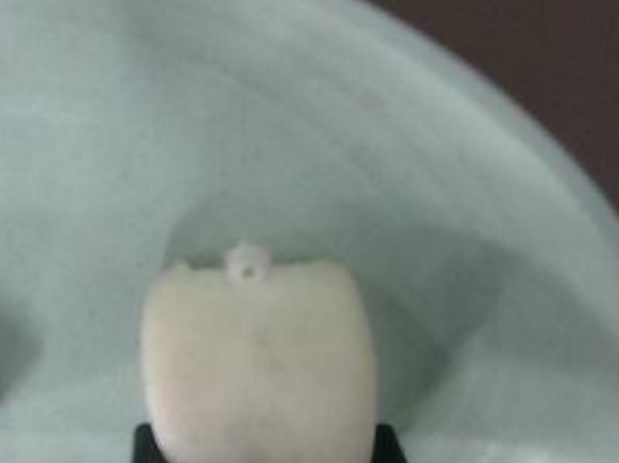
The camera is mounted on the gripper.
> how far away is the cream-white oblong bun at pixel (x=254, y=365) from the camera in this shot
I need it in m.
0.143 meters
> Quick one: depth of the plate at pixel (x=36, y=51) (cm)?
12.8 centimeters
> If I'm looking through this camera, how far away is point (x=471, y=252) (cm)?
15.2 centimeters
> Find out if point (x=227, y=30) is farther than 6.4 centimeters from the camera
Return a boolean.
true
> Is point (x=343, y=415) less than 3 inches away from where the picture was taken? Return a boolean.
false
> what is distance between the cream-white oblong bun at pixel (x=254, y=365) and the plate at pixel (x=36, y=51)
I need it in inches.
2.2 inches
